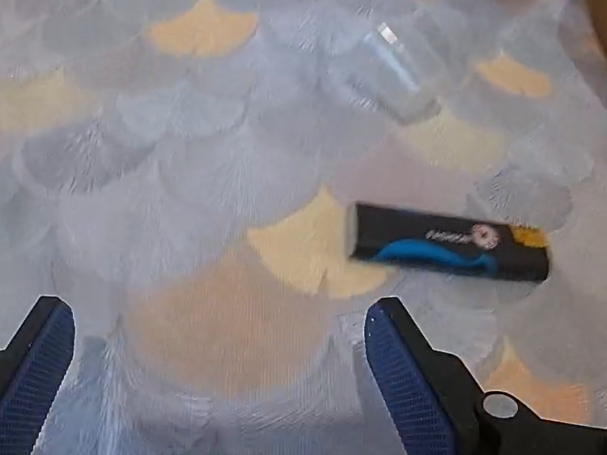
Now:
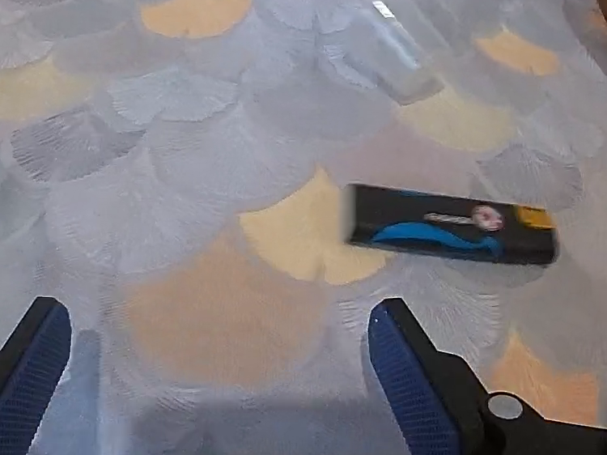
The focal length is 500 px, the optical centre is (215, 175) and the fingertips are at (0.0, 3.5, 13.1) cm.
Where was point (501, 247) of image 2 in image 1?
[497, 264]
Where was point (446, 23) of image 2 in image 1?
[445, 47]
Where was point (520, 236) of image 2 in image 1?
[515, 254]
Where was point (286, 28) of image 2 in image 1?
[290, 49]
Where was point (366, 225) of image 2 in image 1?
[368, 242]
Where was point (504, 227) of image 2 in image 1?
[500, 246]
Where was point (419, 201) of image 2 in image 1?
[419, 219]
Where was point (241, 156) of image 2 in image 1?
[247, 172]
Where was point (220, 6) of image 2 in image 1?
[227, 25]
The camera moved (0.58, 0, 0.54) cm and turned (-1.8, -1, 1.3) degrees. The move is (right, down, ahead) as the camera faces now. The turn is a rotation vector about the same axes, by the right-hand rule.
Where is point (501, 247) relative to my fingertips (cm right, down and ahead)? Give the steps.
Same point in image 1: (497, 264)
Lens distortion: too large to triangulate
Depth by eye ≈ 14.8 cm
Right of the camera ≈ 9.7 cm
Down from the camera ≈ 2.4 cm
From the fingertips = (right, down, depth) − fingertips = (9.7, 2.4, 14.8) − (0.0, 3.5, 13.1) = (9.7, -1.1, 1.7) cm
Would closing now pinch that exact spot? no
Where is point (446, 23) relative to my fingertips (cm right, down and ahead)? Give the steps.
Same point in image 1: (445, 47)
Lens distortion: too large to triangulate
Depth by eye ≈ 24.5 cm
Right of the camera ≈ 12.7 cm
Down from the camera ≈ -8.3 cm
From the fingertips = (right, down, depth) − fingertips = (12.7, -8.3, 24.5) − (0.0, 3.5, 13.1) = (12.7, -11.8, 11.4) cm
Would closing now pinch that exact spot? no
